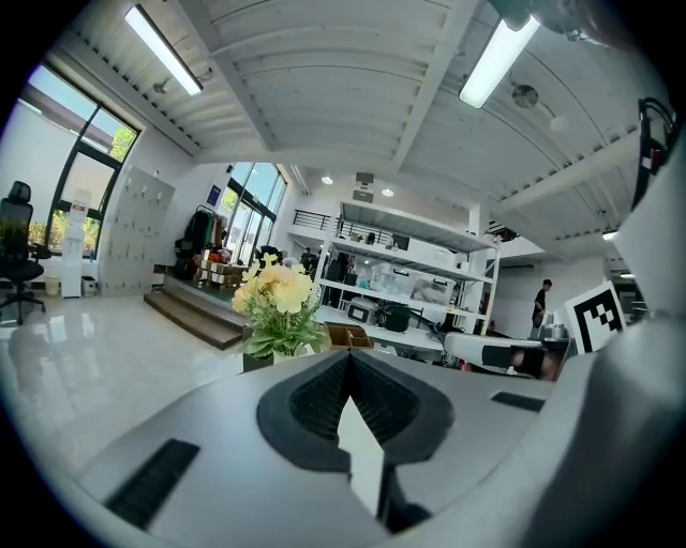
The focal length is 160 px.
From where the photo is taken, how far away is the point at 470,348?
0.117 meters

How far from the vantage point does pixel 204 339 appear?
1.403 metres

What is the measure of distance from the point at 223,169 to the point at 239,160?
1469mm

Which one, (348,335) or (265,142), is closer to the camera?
(348,335)

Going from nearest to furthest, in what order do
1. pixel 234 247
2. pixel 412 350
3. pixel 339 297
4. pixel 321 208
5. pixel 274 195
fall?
1. pixel 412 350
2. pixel 339 297
3. pixel 234 247
4. pixel 274 195
5. pixel 321 208

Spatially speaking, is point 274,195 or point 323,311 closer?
point 323,311

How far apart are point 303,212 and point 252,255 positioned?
3.249 metres

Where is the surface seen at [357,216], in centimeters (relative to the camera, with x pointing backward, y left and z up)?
(-189.3, -14.6, 67.1)

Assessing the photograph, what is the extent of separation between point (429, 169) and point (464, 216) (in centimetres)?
595.8

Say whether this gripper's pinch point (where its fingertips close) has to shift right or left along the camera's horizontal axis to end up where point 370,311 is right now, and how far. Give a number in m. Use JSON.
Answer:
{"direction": "right", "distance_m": 0.247}

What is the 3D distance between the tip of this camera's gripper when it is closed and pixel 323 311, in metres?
1.677

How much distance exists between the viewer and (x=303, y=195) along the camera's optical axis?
713.5 cm

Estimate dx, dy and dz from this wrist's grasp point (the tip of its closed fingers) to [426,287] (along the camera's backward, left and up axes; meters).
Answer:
(-1.511, -0.855, -0.112)

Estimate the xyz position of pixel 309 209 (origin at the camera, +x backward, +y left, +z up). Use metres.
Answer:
(-7.190, 1.692, 2.950)

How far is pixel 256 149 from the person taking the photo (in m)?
2.001

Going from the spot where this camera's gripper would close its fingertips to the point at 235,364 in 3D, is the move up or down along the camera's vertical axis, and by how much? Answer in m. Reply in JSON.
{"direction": "down", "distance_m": 0.225}

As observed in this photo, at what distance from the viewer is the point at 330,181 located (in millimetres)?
6488

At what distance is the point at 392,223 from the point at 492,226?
3893 mm

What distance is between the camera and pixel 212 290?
231.5 centimetres

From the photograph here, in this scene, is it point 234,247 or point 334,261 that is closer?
point 334,261

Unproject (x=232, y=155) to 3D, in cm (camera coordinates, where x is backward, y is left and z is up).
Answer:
(-202.6, 189.5, 195.3)

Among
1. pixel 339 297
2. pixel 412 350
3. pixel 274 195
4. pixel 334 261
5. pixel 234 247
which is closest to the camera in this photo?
pixel 334 261

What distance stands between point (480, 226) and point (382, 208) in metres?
1.679

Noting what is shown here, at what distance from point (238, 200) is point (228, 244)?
4.369ft

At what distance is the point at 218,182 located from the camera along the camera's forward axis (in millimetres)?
2942

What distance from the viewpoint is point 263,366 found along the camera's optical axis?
13.13 inches

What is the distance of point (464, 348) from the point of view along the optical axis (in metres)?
0.121
